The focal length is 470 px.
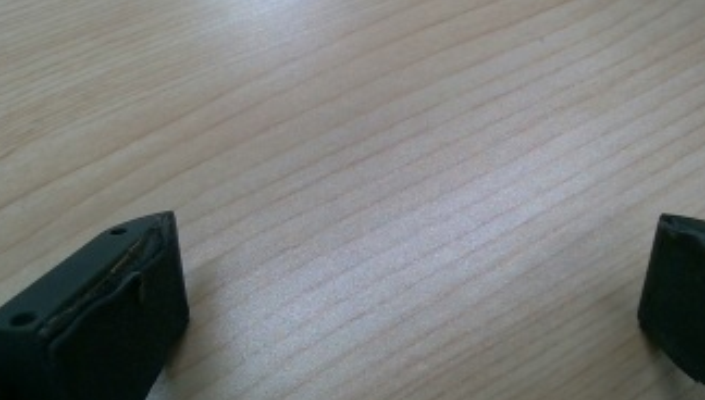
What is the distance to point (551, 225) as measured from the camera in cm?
10.3

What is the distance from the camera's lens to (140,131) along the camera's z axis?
0.118 m

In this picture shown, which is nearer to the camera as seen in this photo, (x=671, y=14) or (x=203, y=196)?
(x=203, y=196)

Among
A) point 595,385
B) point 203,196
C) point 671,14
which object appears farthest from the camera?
point 671,14

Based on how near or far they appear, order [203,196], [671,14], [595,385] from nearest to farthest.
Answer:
[595,385] < [203,196] < [671,14]

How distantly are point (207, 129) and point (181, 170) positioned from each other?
0.013 m

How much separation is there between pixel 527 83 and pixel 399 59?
0.034 m

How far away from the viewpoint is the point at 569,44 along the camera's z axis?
12.8 centimetres

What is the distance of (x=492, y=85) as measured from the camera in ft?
0.399

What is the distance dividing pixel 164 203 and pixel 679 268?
10.2cm

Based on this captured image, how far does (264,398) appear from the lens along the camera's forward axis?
0.291 ft

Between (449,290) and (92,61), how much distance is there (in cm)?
11.0

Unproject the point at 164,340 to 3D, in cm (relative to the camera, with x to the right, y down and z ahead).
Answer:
(-3.1, 2.3, 7.8)

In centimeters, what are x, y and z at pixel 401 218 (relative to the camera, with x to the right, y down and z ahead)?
(1.1, 0.4, 10.5)

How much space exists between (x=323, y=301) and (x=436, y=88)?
62 mm

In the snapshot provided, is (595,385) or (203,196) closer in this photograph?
(595,385)

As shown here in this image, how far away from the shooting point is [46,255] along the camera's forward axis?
0.341 feet

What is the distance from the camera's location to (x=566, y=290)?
0.317 ft

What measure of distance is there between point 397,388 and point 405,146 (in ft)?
0.181

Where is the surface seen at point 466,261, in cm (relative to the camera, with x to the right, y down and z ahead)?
(2.4, 1.3, 10.0)

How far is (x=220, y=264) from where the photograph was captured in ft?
0.333

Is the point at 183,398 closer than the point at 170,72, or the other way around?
the point at 183,398

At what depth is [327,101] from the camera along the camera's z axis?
0.121 m
